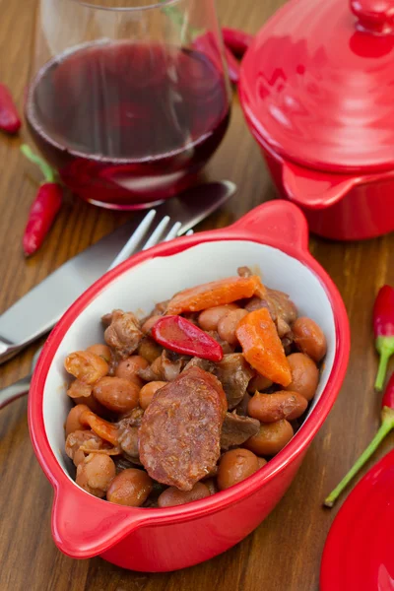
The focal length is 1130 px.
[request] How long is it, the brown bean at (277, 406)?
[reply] 0.020 m.
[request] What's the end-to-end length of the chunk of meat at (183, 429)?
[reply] 0.039 m.
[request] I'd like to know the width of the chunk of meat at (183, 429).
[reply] About 0.026 m.
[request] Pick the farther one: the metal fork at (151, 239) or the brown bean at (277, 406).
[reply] The metal fork, I'd say.
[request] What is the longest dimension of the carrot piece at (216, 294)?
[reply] It measures roughly 0.036 m.
